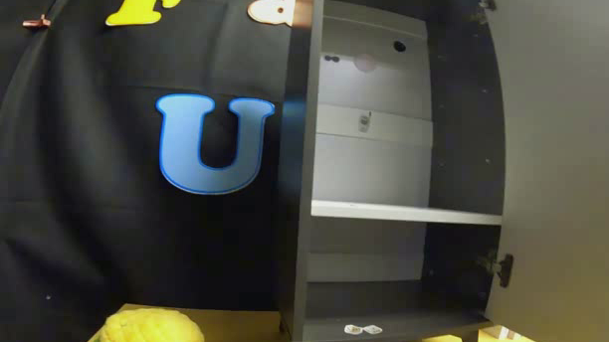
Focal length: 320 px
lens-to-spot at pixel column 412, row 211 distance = 40.8 centimeters
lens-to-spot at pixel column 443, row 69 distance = 68.5 centimeters
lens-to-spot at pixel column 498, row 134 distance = 48.9 centimeters
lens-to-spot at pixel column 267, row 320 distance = 67.9 centimeters
